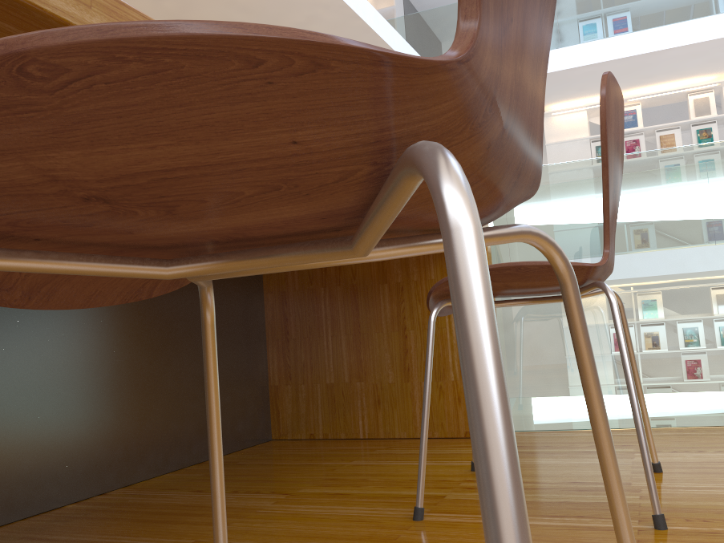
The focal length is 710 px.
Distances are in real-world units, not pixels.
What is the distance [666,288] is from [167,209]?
6.25 ft

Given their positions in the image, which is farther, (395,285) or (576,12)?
(576,12)

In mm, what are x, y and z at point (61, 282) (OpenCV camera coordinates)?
(-196, 7, 460)

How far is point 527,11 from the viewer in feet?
1.17

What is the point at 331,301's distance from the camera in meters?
2.18

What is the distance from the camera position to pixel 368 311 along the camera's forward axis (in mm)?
2132

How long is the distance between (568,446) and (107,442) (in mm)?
1090

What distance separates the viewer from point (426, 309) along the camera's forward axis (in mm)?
2062

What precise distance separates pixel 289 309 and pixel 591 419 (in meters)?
1.78

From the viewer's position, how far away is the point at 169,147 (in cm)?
25

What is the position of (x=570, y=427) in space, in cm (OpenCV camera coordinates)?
(59, 44, 202)

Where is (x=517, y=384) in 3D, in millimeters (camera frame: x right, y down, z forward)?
(451, 328, 2072)

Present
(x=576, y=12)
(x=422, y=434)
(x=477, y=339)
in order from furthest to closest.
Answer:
1. (x=576, y=12)
2. (x=422, y=434)
3. (x=477, y=339)

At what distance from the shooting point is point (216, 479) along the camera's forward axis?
1.98ft

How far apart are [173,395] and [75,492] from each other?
0.38m

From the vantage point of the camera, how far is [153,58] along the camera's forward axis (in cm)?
22

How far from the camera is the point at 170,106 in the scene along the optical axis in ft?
0.77

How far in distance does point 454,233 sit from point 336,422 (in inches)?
78.6

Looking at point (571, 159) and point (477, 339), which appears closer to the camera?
point (477, 339)

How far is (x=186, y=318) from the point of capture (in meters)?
1.87

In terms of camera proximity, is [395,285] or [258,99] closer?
[258,99]

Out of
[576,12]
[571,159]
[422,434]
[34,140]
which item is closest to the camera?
[34,140]

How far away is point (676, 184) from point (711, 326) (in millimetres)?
398
